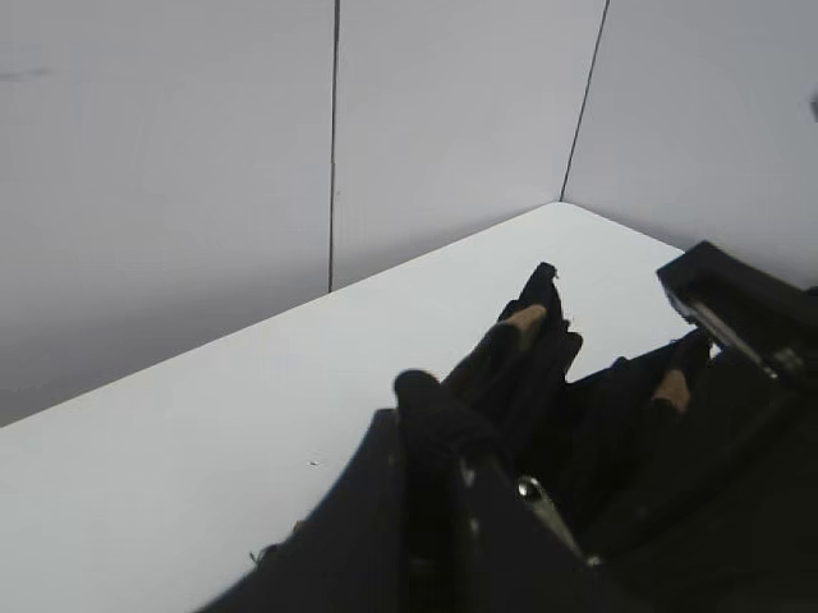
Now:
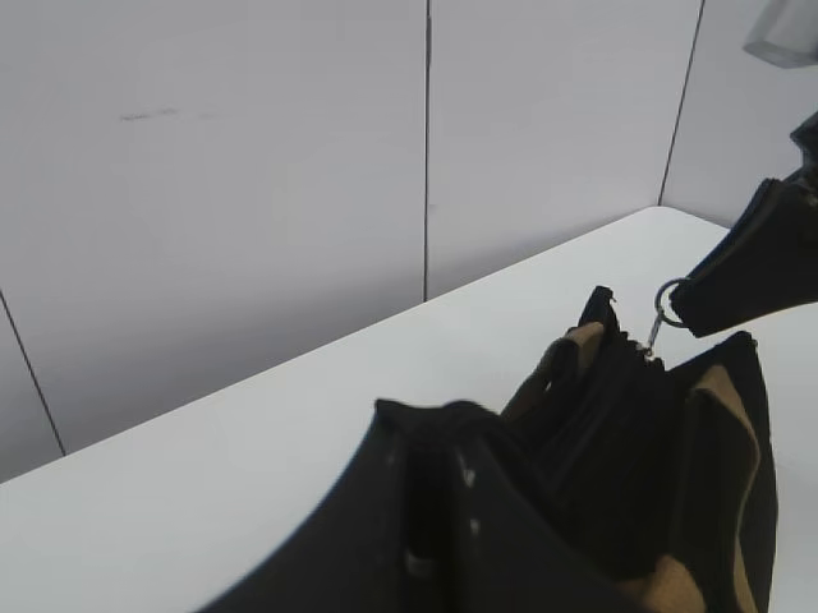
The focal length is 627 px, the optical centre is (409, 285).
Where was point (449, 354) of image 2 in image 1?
[356, 347]
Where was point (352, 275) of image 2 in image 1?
[252, 263]
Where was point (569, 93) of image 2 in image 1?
[479, 84]
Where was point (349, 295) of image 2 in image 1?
[249, 285]
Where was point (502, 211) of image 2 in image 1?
[412, 201]
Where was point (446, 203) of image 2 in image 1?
[354, 190]
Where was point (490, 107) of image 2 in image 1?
[400, 92]
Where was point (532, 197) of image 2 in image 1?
[441, 188]
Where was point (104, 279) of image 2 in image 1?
out of view
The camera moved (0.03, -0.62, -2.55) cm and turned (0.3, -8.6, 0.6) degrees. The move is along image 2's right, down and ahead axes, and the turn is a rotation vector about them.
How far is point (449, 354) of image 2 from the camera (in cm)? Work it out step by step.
Same point in image 1: (356, 347)
Lens distortion: small
Without the rotation = (356, 347) rotated by (-0.3, 8.6, -0.6) degrees = (451, 350)
Disparity in y = 350 - 354 = -4 px, too small to triangulate
Estimated depth ≈ 56.2 cm
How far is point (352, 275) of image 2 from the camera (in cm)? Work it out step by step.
Same point in image 1: (252, 263)
Lens distortion: small
Without the rotation = (252, 263) rotated by (-0.3, 8.6, -0.6) degrees = (349, 268)
Disparity in y = 268 - 275 = -7 px, too small to triangulate
Estimated depth ≈ 62.5 cm
